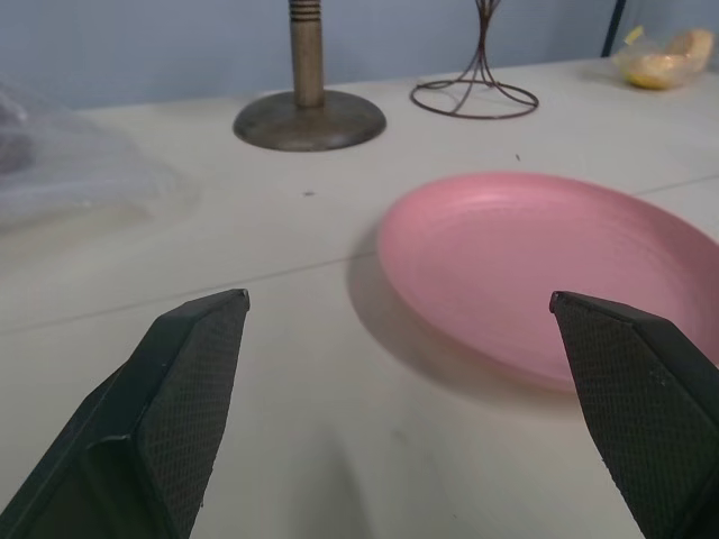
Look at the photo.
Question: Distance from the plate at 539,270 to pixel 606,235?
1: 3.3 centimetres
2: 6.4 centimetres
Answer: 2

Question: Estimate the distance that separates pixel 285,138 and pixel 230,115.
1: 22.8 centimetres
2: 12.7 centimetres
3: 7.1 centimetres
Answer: 2

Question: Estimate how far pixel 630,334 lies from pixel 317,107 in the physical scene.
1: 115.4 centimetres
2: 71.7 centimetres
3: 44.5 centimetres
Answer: 3

